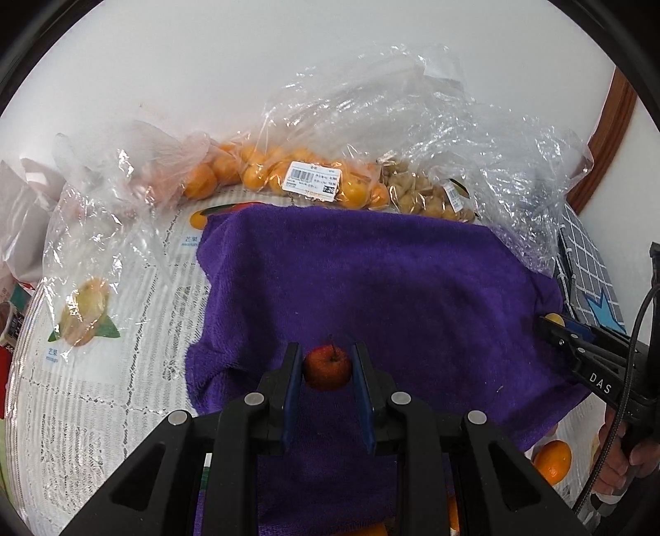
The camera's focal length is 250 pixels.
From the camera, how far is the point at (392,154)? I'd estimate 27.5 centimetres.
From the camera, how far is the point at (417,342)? I'd estimate 17.1 centimetres.
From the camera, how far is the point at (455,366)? I'd estimate 16.2 centimetres.
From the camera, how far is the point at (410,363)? I'd estimate 16.0 centimetres.
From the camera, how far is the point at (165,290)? I'd estimate 16.8 centimetres.
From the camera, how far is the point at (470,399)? I'd estimate 14.7 centimetres.
